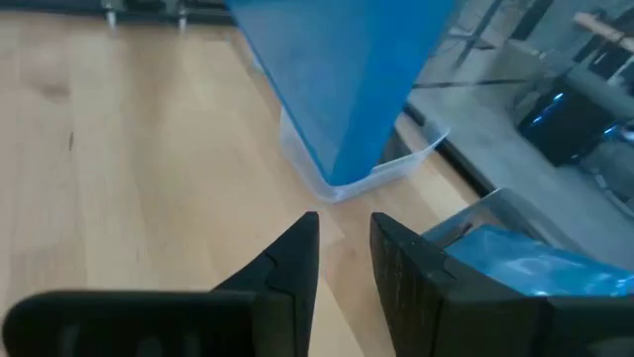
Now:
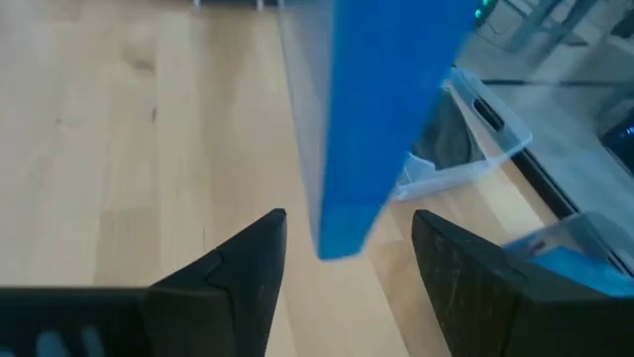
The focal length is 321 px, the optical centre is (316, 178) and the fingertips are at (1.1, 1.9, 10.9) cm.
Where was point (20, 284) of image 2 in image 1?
out of view
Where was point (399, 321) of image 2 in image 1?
[350, 319]
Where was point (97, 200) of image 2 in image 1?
[8, 239]
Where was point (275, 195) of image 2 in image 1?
[211, 210]
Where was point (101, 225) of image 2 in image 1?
[12, 270]
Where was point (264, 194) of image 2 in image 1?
[199, 210]
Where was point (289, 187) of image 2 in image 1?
[226, 200]
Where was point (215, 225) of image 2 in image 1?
[148, 248]
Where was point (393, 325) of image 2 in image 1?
[345, 324]
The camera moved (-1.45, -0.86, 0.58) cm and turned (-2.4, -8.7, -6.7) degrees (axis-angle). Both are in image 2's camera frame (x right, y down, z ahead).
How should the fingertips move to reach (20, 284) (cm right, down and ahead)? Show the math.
Same point in image 1: out of view, so can't triangulate
Depth by eye ~ 22.5 cm
Right of the camera ~ -21.1 cm
Down from the camera ~ 7.5 cm
Offset = (right, down, depth) - fingertips = (-21.1, 7.5, 22.5) - (1.1, 1.9, 10.9) = (-22.2, 5.6, 11.6) cm
Between the fingers? no
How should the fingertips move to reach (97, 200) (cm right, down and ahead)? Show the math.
Same point in image 1: (8, 239)
Lens distortion: small
With the camera's turn undone = (8, 239) rotated by (2.4, 8.7, 6.7) degrees = (88, 190)
Shift in y = 190 - 200 = -10 px
Pixels from centre = 190 - 178 = 12 px
Depth = (focal length * move down - pixels from centre * move ahead) / shift = (321 * (-0.86) - 12 * 0.58) / (-10) = (-276.06 - 6.96) / (-10) = -283.02 / (-10) = 28.3 cm
Right of the camera ~ -19.6 cm
Down from the camera ~ 2.0 cm
Offset = (right, down, depth) - fingertips = (-19.6, 2.0, 28.3) - (1.1, 1.9, 10.9) = (-20.7, 0.1, 17.4) cm
Between the fingers? no
